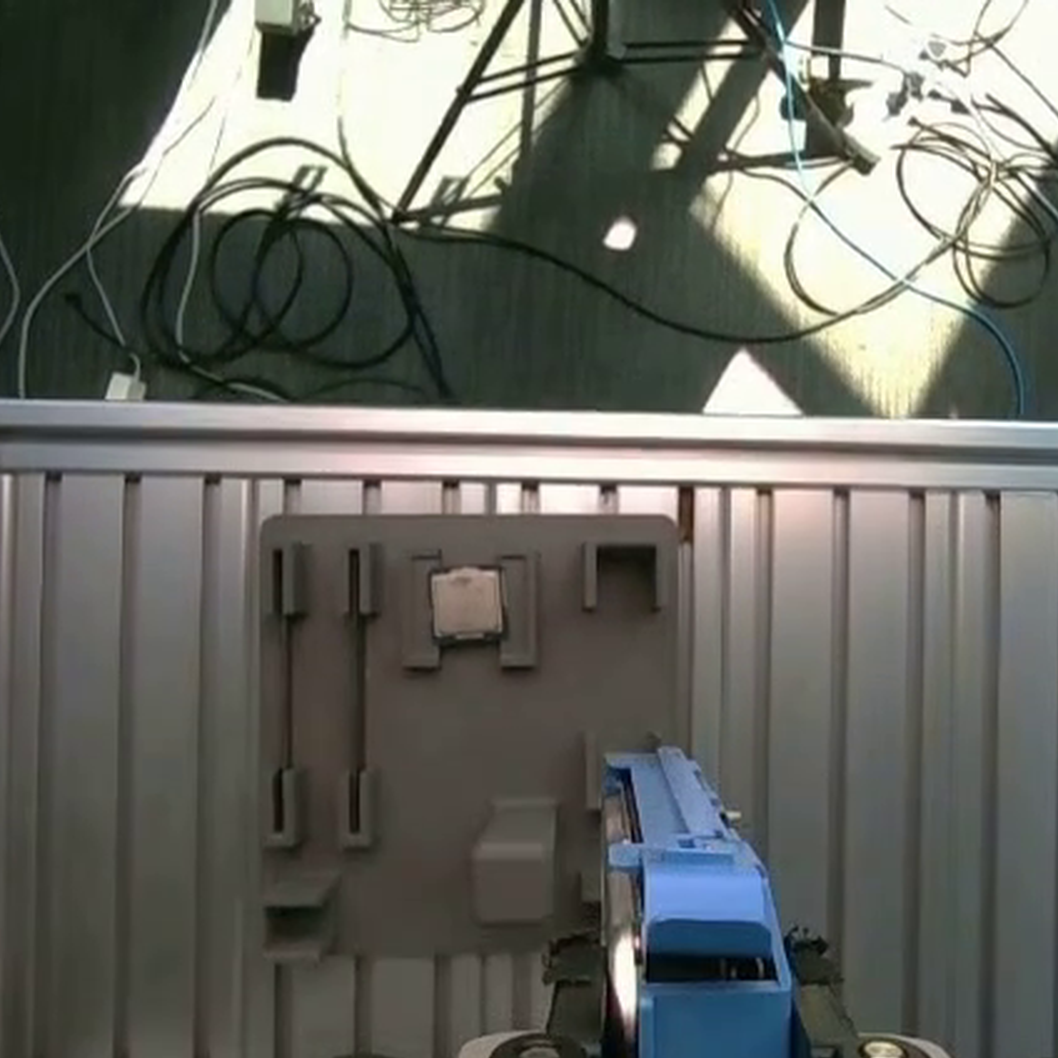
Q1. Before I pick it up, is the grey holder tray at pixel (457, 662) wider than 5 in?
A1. yes

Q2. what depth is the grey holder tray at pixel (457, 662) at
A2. I'd say 19.3 in.

